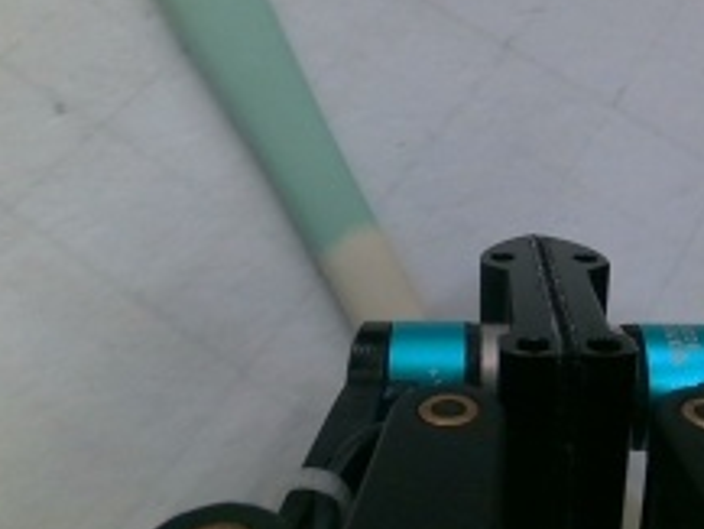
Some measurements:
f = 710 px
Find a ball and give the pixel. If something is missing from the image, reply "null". null
Say the depth of the spot at pixel [206, 335]. Measure in cm. 11.2
